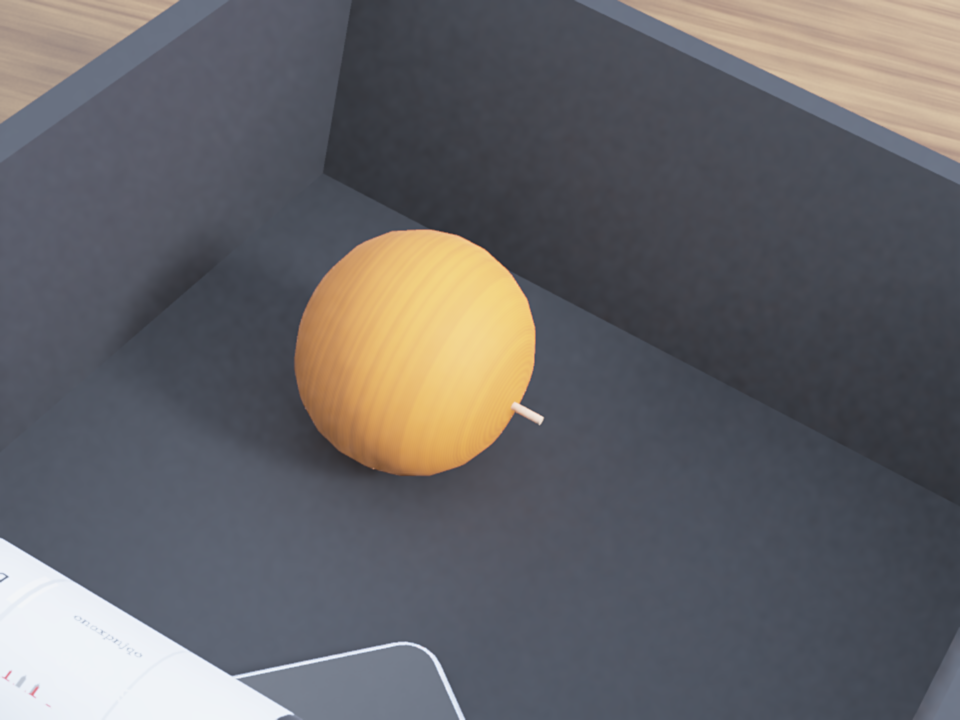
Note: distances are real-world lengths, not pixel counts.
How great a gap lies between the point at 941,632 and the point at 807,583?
0.147ft

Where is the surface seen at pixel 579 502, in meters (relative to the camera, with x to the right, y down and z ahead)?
(0.032, 0.046, 0.635)

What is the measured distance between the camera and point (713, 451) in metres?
0.66

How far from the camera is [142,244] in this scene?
62.4 cm

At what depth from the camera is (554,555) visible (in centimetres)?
61.7

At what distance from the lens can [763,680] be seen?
596mm

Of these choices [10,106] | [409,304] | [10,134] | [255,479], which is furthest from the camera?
[10,106]

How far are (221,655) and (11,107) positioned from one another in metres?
0.26

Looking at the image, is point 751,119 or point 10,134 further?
point 751,119

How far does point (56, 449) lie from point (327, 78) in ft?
0.56

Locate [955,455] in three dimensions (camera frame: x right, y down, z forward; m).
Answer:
(0.160, 0.032, 0.656)

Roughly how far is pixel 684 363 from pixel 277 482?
16.0cm

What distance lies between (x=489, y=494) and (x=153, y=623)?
12.0cm

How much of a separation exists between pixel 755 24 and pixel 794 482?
281 millimetres

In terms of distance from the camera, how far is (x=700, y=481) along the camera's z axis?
65.3cm

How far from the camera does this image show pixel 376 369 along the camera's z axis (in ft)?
1.90

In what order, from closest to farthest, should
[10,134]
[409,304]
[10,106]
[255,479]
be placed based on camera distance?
[10,134] → [409,304] → [255,479] → [10,106]

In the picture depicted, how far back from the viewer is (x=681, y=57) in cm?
62.4

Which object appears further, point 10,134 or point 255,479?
point 255,479

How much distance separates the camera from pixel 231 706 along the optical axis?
467 millimetres

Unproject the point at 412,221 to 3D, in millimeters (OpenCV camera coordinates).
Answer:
(-25, -51, 721)

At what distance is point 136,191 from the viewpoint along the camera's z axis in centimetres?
60.2

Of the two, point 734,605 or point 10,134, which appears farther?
point 734,605
